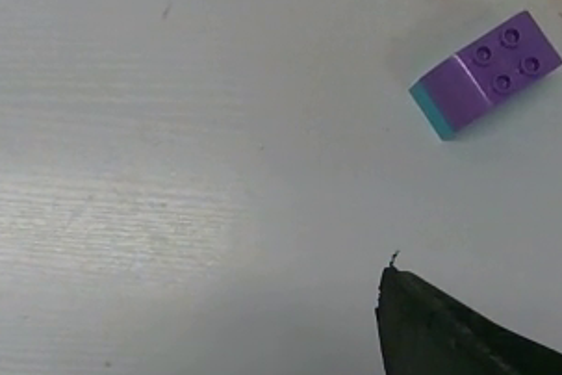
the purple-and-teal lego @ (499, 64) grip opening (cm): 3.1
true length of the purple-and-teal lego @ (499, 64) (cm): 6.2
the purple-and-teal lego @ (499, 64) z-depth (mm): 335
